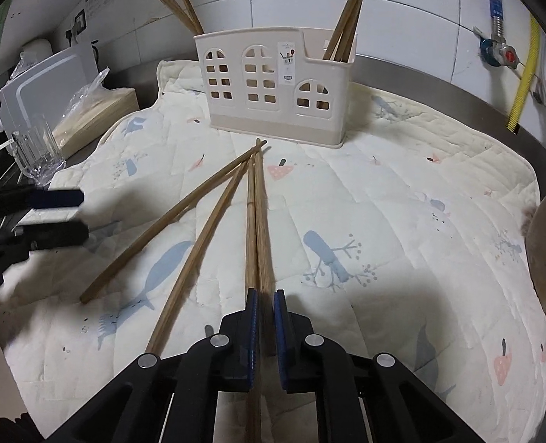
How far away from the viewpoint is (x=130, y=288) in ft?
0.454

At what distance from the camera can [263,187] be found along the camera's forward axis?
0.209 m

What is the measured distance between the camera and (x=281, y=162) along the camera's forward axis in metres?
0.239

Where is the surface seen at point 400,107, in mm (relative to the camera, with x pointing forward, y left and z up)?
(270, -184, 167)

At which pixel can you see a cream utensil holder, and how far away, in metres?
(276,94), 0.239 metres

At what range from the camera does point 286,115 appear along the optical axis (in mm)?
255

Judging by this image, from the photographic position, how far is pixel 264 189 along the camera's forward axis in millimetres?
208

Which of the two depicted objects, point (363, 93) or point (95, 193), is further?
point (363, 93)

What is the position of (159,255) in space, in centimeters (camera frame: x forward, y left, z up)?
(15.8, 8.5, -2.4)

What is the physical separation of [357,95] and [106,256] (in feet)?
1.191

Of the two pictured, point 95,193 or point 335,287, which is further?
point 95,193

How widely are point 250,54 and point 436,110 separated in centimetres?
26.4

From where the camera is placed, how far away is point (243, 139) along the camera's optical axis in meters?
0.282

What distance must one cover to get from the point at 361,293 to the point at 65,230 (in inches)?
7.61

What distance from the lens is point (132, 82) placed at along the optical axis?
0.442 metres

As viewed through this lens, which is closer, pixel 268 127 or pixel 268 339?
pixel 268 339

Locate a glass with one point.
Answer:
(36, 151)

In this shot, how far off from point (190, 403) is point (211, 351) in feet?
0.076

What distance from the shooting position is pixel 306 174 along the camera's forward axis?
22.4cm
